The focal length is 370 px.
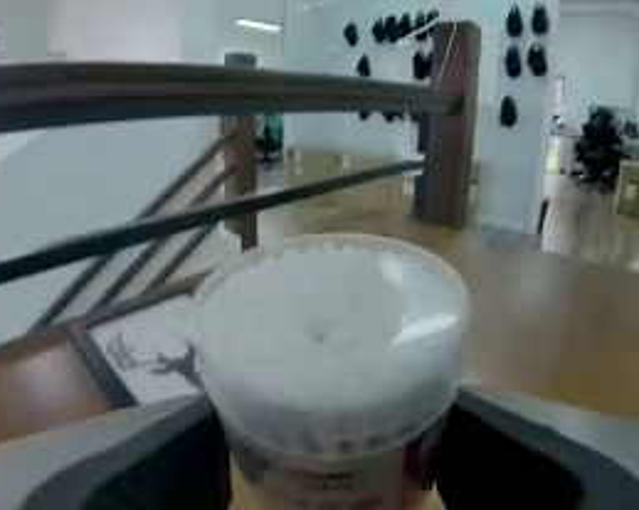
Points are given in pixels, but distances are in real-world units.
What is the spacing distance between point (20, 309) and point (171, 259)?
0.82 meters

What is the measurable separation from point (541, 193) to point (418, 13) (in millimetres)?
1956

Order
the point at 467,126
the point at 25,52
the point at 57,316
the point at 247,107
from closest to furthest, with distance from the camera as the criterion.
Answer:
the point at 247,107 < the point at 467,126 < the point at 57,316 < the point at 25,52

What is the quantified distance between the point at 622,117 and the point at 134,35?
660.0 cm

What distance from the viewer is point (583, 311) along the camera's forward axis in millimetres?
404

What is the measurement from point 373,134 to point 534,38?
1749 millimetres

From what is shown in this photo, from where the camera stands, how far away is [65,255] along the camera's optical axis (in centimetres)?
44.4

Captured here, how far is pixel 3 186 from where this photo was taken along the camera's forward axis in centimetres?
137.9

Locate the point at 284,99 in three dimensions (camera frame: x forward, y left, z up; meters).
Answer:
(0.623, 0.063, 0.275)

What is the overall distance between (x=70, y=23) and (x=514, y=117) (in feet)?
17.66

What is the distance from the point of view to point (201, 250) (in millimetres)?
2219

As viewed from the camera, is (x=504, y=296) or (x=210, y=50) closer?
(x=504, y=296)

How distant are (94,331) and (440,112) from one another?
1158 mm

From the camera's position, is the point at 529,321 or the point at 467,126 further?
the point at 467,126

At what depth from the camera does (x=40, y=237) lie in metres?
1.55

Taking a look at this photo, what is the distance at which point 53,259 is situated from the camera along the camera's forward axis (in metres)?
0.43

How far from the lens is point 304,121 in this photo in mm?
3872

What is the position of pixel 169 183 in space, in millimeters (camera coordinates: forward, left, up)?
(1983, 845, 389)

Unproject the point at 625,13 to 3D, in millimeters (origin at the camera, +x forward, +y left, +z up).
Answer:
(4019, -4749, 3611)

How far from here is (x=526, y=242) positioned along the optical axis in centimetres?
270.4

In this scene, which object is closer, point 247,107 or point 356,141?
point 247,107

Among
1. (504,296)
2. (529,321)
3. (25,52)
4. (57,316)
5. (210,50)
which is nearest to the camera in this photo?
(529,321)

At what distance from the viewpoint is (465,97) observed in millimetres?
1200
